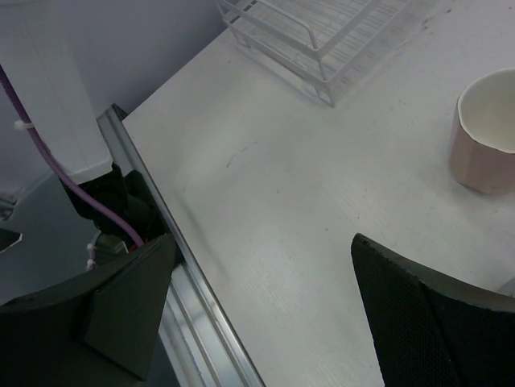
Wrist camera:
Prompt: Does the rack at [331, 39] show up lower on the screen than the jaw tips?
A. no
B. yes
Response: A

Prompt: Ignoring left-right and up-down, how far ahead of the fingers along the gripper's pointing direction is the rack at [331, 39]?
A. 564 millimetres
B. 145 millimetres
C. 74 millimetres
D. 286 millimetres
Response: D

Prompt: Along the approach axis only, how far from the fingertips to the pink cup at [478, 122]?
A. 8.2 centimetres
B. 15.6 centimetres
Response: B

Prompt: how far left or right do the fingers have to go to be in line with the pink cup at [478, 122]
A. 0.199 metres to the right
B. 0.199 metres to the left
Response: A

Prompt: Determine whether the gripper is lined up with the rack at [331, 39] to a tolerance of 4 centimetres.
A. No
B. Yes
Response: A

